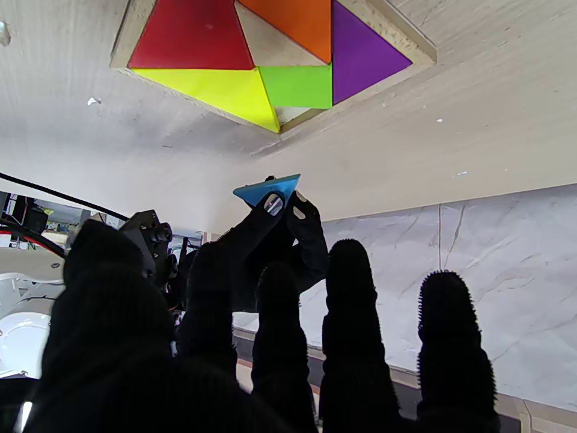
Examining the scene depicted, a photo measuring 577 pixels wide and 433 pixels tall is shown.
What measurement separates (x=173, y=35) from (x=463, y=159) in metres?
0.303

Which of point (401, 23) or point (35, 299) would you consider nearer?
point (401, 23)

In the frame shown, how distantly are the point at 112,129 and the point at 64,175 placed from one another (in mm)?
274

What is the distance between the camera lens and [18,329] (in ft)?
0.806

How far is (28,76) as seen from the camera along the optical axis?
28.2 centimetres

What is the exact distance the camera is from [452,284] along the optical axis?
0.351ft

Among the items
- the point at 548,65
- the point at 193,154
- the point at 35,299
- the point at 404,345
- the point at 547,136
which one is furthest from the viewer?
the point at 404,345

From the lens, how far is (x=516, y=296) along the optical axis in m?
0.458

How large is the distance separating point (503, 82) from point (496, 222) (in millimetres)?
325

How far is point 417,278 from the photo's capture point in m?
0.575

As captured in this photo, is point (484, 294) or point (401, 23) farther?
point (484, 294)

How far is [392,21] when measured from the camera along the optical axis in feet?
0.588

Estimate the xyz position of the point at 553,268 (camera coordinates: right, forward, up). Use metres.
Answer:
(0.350, 0.434, -0.069)

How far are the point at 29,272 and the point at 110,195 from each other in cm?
44.4

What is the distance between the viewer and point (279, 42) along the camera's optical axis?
19.8 centimetres

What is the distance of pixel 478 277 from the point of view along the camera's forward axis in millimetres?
501

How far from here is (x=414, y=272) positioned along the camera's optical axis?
582mm

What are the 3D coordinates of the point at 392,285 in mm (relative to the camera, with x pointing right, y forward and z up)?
(193, 610, -128)

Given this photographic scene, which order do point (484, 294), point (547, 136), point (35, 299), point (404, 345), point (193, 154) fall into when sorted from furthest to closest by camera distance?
point (404, 345), point (484, 294), point (193, 154), point (547, 136), point (35, 299)

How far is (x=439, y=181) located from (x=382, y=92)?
208 mm

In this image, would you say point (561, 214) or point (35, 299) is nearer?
point (35, 299)

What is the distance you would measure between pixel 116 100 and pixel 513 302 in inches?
21.69

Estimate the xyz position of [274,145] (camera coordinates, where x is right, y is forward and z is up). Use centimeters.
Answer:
(-1.5, 36.8, 7.8)
